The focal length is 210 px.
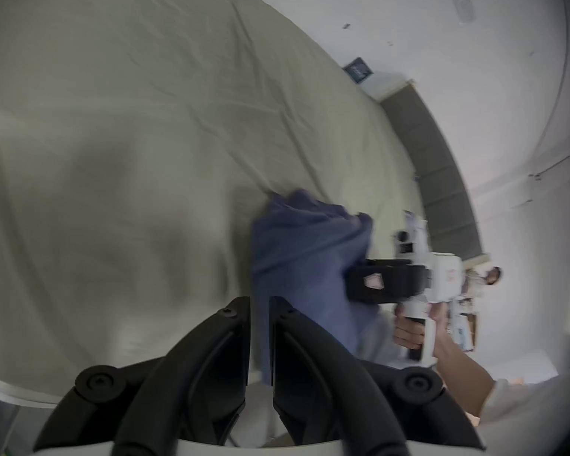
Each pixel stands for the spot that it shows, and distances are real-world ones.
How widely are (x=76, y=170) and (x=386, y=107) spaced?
1.533 m

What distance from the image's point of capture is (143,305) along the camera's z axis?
105mm

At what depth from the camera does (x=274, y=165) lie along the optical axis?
242 millimetres

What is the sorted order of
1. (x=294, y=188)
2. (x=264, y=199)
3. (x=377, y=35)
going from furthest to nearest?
(x=377, y=35) > (x=294, y=188) > (x=264, y=199)

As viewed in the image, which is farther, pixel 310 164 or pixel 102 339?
pixel 310 164

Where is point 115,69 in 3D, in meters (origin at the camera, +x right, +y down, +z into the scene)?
(-0.147, -0.139, 0.109)

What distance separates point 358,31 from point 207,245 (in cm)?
131.4

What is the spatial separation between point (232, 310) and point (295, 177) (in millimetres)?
210

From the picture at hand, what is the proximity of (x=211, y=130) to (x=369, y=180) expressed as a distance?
1.575 feet

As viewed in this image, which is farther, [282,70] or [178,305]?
[282,70]

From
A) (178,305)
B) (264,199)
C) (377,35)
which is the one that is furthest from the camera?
(377,35)

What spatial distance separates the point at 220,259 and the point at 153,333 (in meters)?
0.074

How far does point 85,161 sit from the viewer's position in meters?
0.091

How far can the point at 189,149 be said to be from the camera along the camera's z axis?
158mm

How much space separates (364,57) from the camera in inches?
36.90

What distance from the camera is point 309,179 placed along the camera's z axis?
0.296m

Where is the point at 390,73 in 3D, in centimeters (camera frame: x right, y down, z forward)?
(73.8, -99.4, 105.0)

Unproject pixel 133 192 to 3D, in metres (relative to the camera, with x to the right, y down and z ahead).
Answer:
(-0.101, -0.022, 0.115)

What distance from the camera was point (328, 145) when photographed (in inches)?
15.40

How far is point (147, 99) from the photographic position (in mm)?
132

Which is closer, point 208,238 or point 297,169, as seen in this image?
point 208,238

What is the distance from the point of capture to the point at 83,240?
8.5 cm
